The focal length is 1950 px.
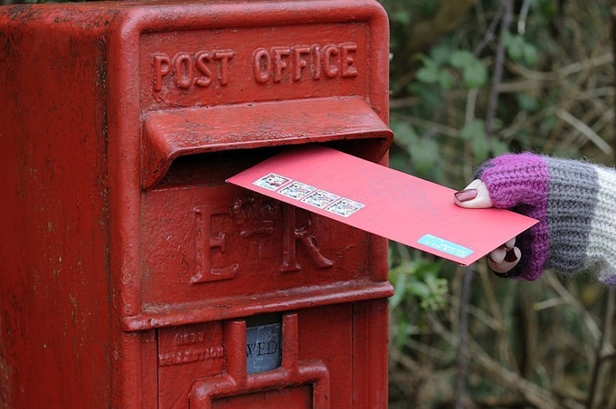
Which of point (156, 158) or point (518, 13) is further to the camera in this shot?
point (518, 13)

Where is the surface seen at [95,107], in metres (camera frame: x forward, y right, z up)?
(3.35, -0.37, 0.17)

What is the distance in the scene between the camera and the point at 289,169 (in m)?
3.38

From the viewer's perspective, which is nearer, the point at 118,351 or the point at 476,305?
the point at 118,351

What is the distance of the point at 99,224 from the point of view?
339 centimetres

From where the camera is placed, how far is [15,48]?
12.5 ft

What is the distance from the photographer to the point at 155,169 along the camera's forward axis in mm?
3217

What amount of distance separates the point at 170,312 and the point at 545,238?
2.51ft

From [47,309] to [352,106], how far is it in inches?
27.9

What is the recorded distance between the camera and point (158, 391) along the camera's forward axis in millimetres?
3443

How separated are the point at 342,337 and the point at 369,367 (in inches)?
4.2

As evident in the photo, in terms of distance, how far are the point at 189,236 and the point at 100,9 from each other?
17.0 inches

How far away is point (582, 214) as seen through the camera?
372 cm

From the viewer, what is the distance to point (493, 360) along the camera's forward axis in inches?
366

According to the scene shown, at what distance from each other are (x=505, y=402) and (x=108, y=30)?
18.7ft

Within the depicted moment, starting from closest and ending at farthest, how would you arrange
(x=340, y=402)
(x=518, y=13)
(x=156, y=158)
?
(x=156, y=158) → (x=340, y=402) → (x=518, y=13)

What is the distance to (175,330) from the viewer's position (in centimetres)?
342

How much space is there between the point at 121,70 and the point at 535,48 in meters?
4.71

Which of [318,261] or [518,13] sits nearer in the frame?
[318,261]

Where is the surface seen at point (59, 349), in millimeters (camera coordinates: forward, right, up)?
(3705, -474, -276)

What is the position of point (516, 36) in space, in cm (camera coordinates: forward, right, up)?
(753, 81, 65)

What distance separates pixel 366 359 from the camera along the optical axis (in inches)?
152

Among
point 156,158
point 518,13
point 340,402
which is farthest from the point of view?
point 518,13
